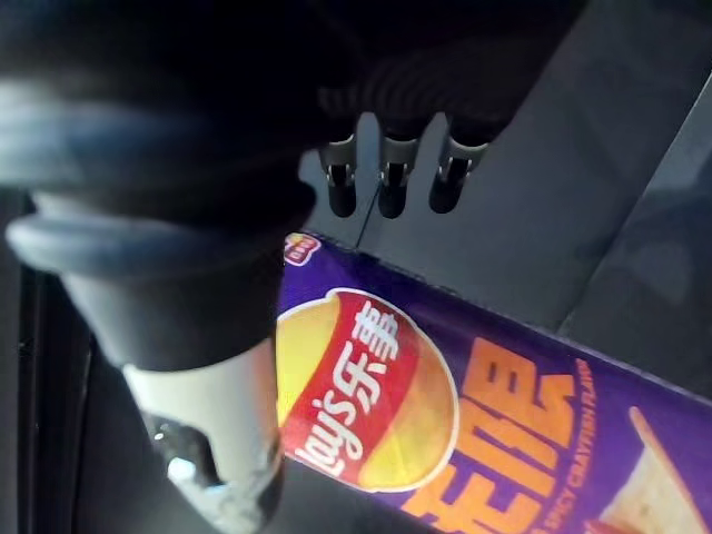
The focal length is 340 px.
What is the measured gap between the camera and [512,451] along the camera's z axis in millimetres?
86

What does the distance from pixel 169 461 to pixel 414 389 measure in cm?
5.8

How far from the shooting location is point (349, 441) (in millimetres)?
91

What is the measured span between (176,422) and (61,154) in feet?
0.16

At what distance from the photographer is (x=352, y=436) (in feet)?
0.30

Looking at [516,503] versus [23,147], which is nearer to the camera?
[23,147]

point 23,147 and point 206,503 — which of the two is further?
point 206,503

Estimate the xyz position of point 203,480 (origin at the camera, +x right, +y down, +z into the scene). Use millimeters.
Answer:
(-30, 42, 71)

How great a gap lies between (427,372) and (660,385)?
67 mm

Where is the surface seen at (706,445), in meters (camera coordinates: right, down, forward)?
(0.094, 0.043, 0.085)

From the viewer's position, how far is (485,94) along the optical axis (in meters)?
0.07

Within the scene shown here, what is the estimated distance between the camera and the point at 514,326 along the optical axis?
9.6cm

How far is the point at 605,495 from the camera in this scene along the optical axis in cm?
8.4

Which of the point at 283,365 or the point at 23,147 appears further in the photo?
the point at 283,365

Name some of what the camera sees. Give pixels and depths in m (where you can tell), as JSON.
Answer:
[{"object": "purple chips", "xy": [478, 427], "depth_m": 0.087}, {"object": "shelf", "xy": [540, 156]}]

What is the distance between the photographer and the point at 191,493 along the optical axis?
0.07 m

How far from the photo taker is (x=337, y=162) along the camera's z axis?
13.8cm

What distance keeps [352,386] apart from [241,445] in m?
0.03
